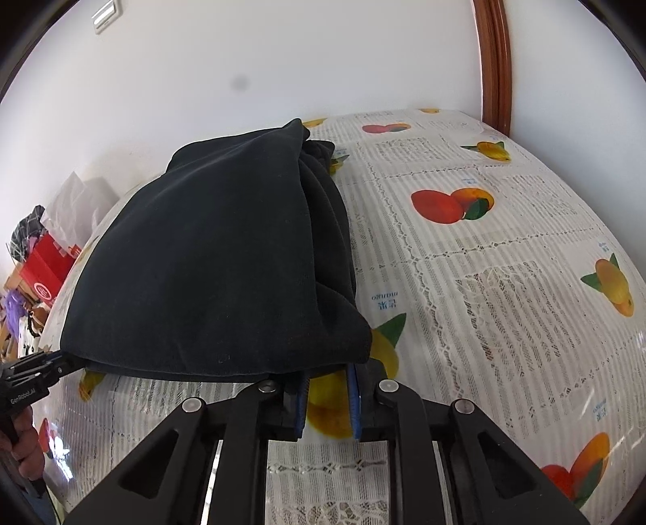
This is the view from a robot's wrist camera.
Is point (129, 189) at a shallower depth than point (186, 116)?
No

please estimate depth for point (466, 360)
12.2 centimeters

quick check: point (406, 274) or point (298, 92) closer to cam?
Point (406, 274)

